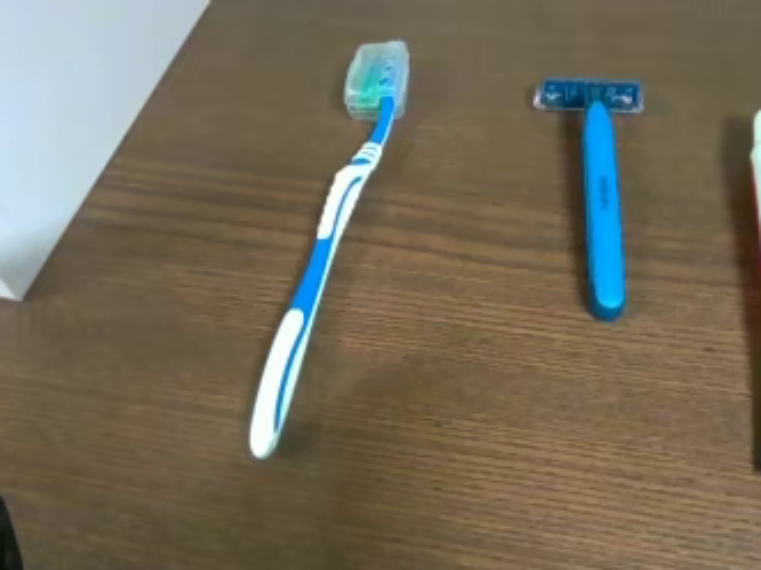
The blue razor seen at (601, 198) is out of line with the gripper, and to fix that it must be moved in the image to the left.
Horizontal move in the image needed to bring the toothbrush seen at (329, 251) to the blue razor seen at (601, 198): right.
